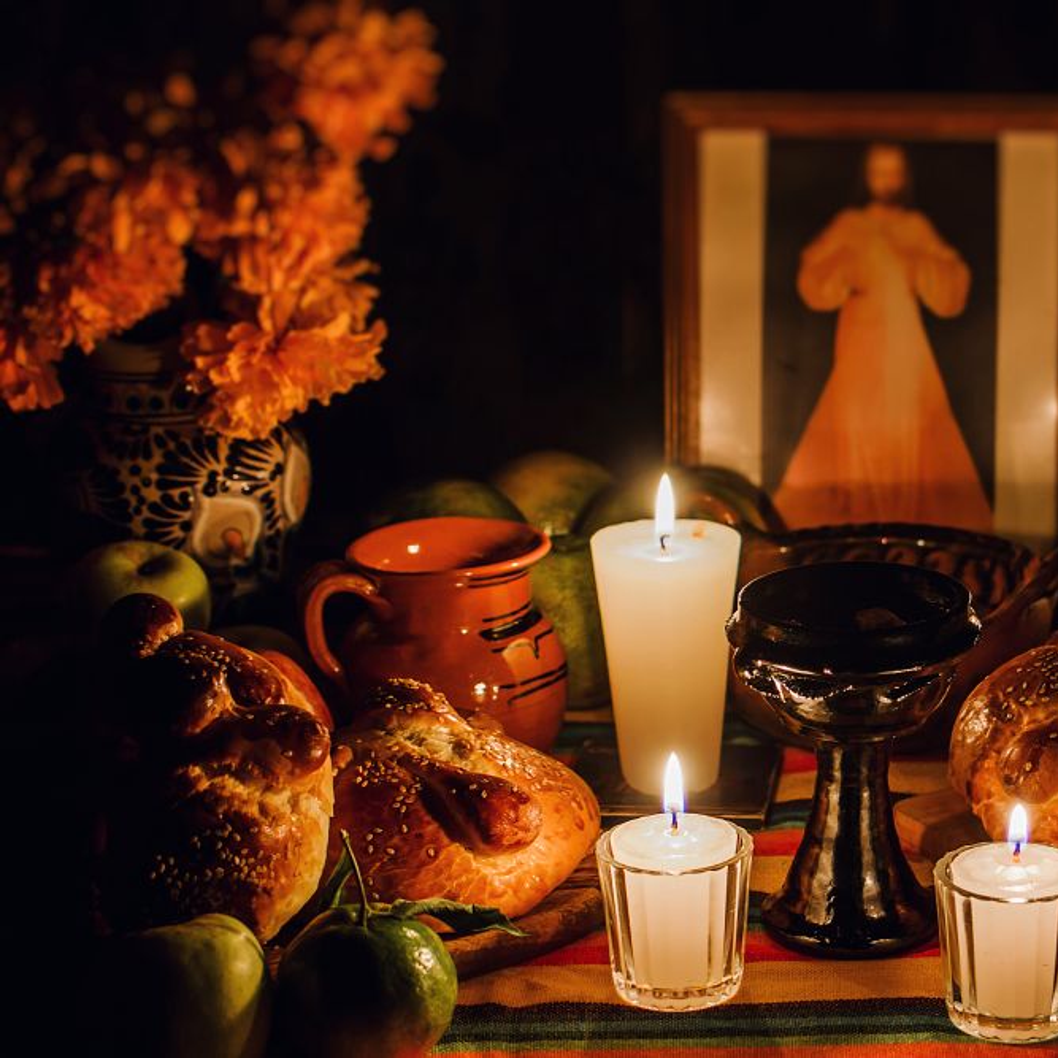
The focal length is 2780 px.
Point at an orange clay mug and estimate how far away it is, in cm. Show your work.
Location: (446, 619)
Endpoints: (319, 565), (567, 676)
Size in the image = √((567 - 319)² + (676 - 565)²) = 272 px
Actual size ≈ 13.9 cm
Depth = focal length · actual size / size in the image = 2780 · 13.9 / 272 = 142.1 cm
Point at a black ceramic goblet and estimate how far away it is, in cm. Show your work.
Location: (851, 714)
Endpoints: (851, 955), (854, 562)
Size in the image = √((854 - 851)² + (955 - 562)²) = 393 px
Actual size ≈ 18.0 cm
Depth = focal length · actual size / size in the image = 2780 · 18.0 / 393 = 127.3 cm
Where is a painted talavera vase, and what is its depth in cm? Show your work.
Location: (186, 471)
Endpoints: (88, 379), (284, 560)
Size in the image = √((284 - 88)² + (560 - 379)²) = 267 px
Actual size ≈ 14.4 cm
Depth = focal length · actual size / size in the image = 2780 · 14.4 / 267 = 149.9 cm
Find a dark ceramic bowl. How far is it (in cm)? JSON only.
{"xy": [935, 548], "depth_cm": 153.4}
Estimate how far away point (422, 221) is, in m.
1.659
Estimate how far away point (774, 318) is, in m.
1.623
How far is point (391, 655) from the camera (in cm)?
141.3
